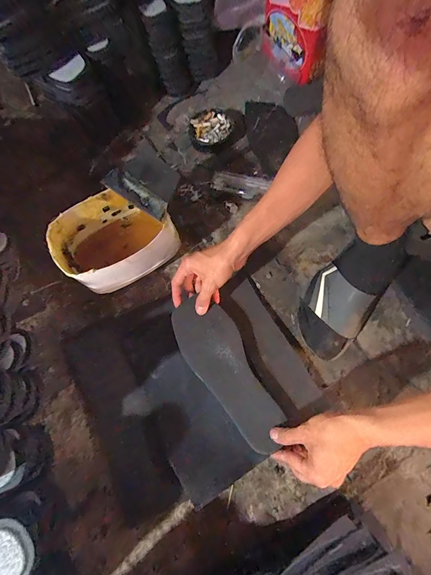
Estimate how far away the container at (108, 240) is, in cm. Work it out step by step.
Opposite edges: (63, 272), (168, 214)
Physical size ≈ 21.1 cm
Size in pixels = √((168 - 63)² + (272 - 214)²) = 120 px
Focal length ≈ 300 px
Distance from the camera = focal length × physical size / size in pixels = 300 × 21.1 / 120 = 52.8 cm
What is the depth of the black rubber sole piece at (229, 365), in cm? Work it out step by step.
Opposite edges: (185, 299), (270, 455)
Physical size ≈ 28.6 cm
Size in pixels = √((270 - 185)² + (455 - 299)²) = 178 px
Distance from the camera = focal length × physical size / size in pixels = 300 × 28.6 / 178 = 48.2 cm
